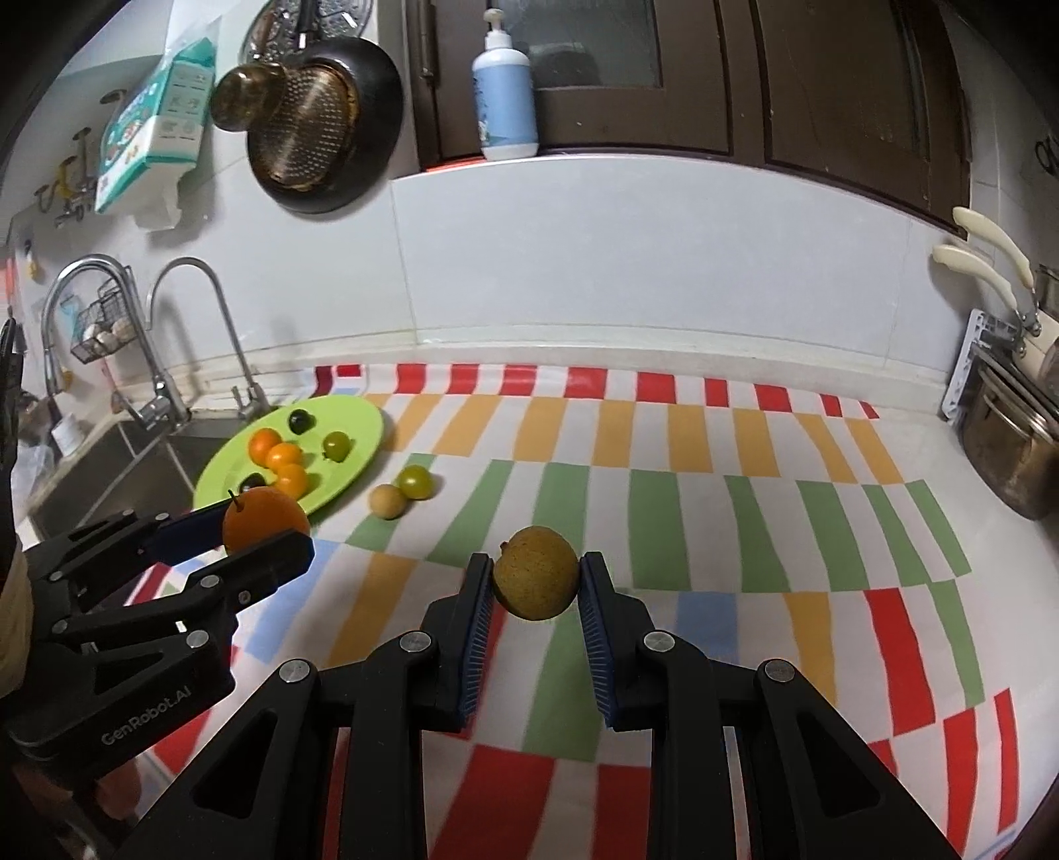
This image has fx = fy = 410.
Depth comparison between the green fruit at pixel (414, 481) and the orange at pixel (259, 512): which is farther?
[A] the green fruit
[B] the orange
[A] the green fruit
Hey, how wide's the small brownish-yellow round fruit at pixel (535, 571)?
0.023 m.
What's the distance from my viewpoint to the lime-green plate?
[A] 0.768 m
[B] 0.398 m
[B] 0.398 m
